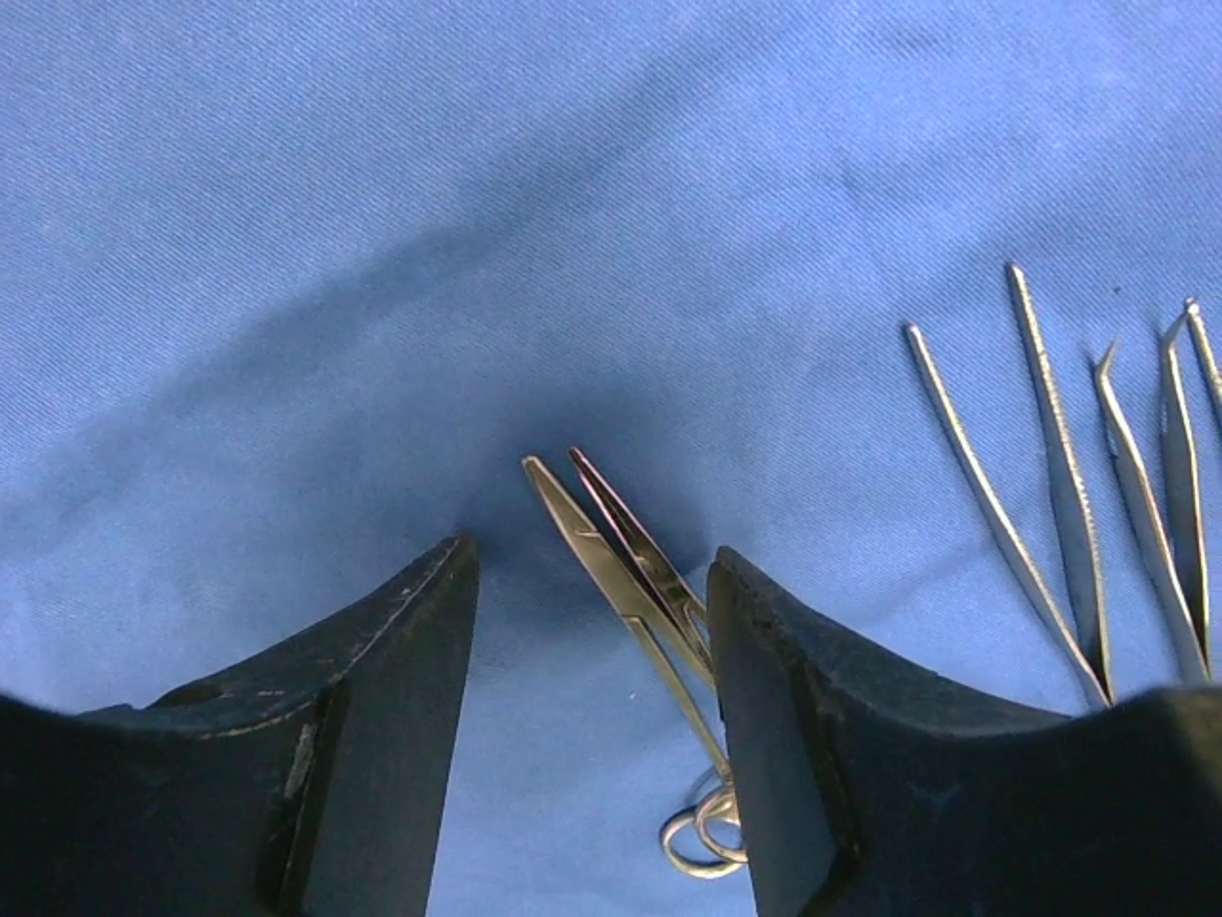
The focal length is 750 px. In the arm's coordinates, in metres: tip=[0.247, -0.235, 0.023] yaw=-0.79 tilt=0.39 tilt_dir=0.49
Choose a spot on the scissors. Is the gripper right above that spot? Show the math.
Scissors: pixel (638, 581)
Going straight down, the gripper lands at: (586, 553)
Error right in the picture ~ 0.010 m
Error up in the picture ~ -0.008 m
Picture right, in the arm's axes = (cos(yaw), sin(yaw)) = (cos(-0.79), sin(-0.79)) = (0.704, -0.710)
Picture up, in the arm's axes = (-sin(yaw), cos(yaw)) = (0.710, 0.704)
Move = error right * picture right + error up * picture up = 0.010 * (0.704, -0.710) + (-0.008) * (0.710, 0.704) = (0.001, -0.013) m
Goal = tip + move = (0.247, -0.235) + (0.001, -0.013) = (0.248, -0.248) m
Length of the move = sqrt(0.001**2 + (-0.013)**2) = 0.013 m
Lined up (within 0.02 m)? 0.013 < 0.02, so yes
